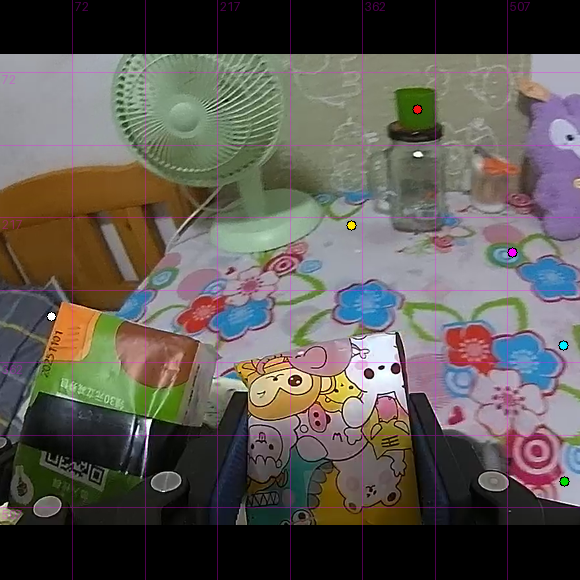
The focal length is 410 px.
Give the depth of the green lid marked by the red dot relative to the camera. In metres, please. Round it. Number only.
0.44
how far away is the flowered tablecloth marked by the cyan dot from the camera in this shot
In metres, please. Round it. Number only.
0.32
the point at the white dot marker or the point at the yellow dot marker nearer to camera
point at the yellow dot marker
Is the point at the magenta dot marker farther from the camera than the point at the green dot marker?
yep
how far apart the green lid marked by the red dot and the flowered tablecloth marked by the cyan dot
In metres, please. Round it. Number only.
0.31
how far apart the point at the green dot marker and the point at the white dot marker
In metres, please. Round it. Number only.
1.02
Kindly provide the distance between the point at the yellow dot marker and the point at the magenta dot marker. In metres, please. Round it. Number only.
0.23
